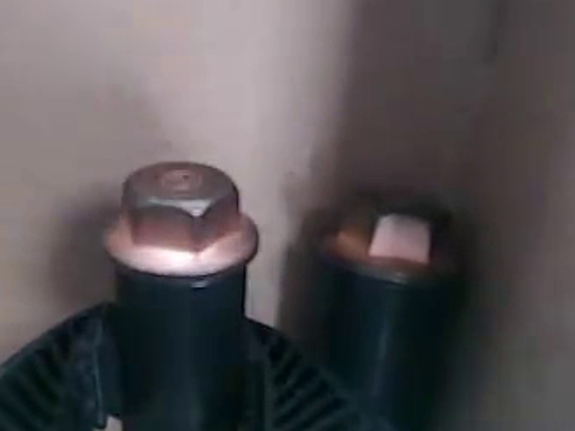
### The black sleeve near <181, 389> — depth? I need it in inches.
about 4.7 in

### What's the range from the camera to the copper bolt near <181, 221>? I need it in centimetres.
about 10.7 cm

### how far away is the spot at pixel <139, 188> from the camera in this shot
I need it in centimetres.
about 10.9 cm

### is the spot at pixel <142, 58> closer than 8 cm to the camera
nope

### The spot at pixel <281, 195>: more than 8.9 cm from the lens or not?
yep

